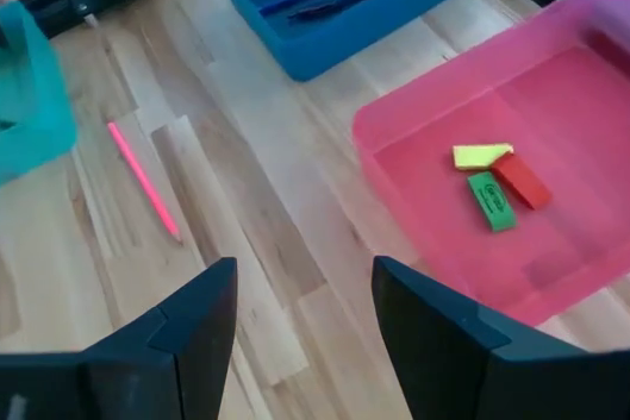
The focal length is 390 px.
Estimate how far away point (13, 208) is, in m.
0.412
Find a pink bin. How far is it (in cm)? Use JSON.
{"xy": [542, 91], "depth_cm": 34.8}
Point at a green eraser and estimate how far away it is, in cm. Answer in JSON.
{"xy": [486, 189], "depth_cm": 31.7}
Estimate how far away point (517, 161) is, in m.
0.316
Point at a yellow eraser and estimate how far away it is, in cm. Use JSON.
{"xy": [475, 157], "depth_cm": 32.8}
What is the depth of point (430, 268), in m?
0.312
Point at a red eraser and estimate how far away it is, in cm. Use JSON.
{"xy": [510, 169], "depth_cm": 31.5}
